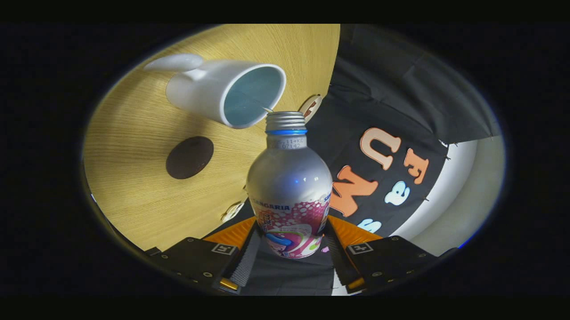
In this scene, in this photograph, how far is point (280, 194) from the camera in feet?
0.284

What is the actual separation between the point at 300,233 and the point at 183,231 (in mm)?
556

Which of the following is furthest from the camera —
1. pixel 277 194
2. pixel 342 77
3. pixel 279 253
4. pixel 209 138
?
pixel 342 77

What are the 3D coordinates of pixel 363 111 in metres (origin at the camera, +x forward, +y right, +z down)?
(0.944, 0.523, -0.545)

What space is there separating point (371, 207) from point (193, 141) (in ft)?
3.319

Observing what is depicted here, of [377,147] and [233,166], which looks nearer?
[233,166]

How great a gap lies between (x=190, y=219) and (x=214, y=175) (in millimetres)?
254

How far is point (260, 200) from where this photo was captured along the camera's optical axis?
9.3cm

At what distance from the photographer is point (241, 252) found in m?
0.070

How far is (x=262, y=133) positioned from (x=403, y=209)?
1139mm

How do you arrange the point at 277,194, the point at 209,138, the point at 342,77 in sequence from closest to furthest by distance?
the point at 277,194 < the point at 209,138 < the point at 342,77

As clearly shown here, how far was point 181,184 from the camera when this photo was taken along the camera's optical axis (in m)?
0.280

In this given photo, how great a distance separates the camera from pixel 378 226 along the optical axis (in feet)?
2.775

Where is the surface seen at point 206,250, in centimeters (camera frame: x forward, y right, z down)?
(6.1, -5.3, 6.6)

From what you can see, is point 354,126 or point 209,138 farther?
point 354,126

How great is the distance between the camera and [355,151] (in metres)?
0.891

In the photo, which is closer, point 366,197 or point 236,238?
point 236,238

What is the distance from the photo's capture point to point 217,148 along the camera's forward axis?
1.147ft

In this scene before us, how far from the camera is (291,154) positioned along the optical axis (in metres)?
0.092

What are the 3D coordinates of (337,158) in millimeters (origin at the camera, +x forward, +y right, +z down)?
(892, 261, -69)

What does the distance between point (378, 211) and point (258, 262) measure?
39.51 inches

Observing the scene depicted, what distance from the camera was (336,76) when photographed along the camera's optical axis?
2.675 ft

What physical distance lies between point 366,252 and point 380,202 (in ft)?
3.208
